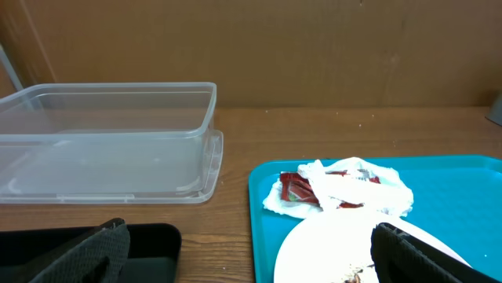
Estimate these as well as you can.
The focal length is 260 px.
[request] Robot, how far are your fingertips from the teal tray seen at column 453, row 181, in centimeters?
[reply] 41.0 cm from the fingertips.
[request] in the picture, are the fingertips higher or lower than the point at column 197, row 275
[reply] In the picture, the fingertips appear higher than the point at column 197, row 275.
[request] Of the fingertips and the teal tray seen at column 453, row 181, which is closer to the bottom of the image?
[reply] The fingertips are nearer the bottom of the image than the teal tray seen at column 453, row 181.
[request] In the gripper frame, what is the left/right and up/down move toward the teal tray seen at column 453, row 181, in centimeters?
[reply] The gripper should go 30.0 cm to the right and 14.5 cm down.
